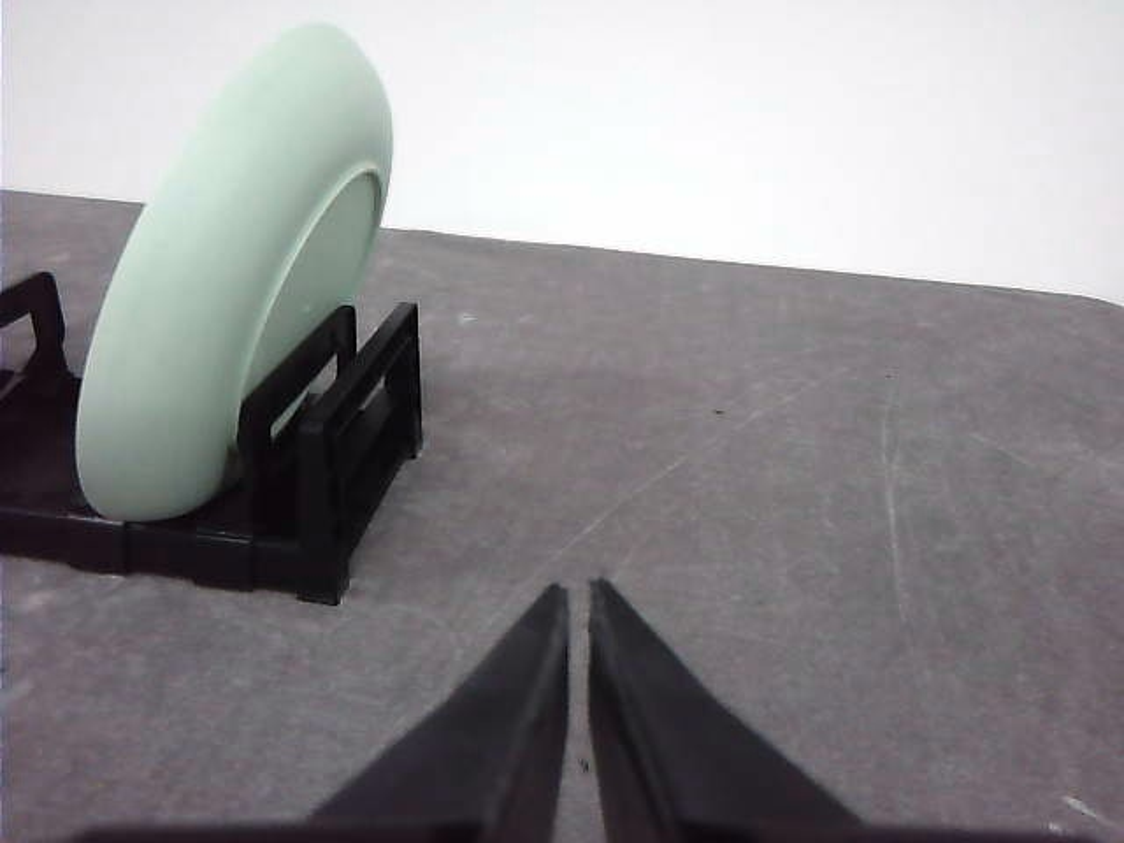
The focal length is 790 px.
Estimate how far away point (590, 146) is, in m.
0.673
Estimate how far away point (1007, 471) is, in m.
0.427
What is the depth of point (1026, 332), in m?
0.609
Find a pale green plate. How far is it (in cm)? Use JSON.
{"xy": [252, 241], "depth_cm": 23.2}
